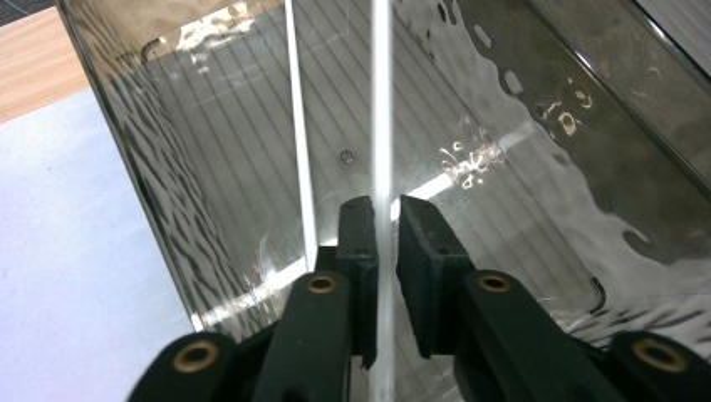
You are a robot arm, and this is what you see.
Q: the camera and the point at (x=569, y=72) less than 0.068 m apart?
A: Nope.
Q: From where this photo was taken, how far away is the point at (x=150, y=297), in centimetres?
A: 17.4 cm.
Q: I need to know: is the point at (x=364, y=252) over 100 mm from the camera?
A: Nope.
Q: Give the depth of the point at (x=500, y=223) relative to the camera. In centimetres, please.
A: 18.3 cm.
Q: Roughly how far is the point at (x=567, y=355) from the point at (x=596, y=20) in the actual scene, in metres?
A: 0.152 m.
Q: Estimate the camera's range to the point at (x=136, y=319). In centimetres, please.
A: 17.1 cm.
